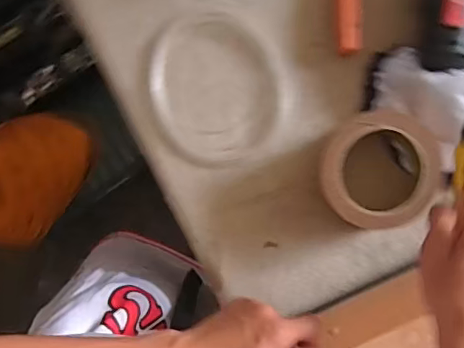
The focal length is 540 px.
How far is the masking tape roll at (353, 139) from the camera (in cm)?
51.0
